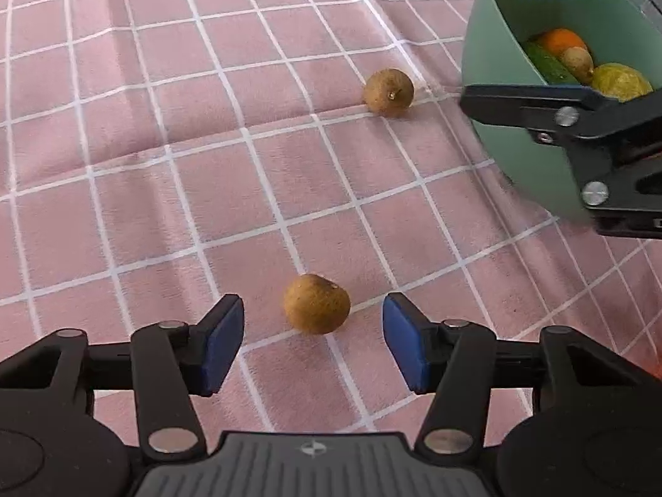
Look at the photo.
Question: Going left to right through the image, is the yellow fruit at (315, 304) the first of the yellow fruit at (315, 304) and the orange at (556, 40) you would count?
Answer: Yes

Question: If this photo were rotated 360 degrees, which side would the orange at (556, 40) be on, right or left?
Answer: Right

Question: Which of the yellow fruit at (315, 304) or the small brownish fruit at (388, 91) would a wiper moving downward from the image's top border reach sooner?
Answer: The small brownish fruit

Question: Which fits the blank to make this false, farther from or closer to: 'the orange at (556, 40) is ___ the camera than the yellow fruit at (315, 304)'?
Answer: Closer to

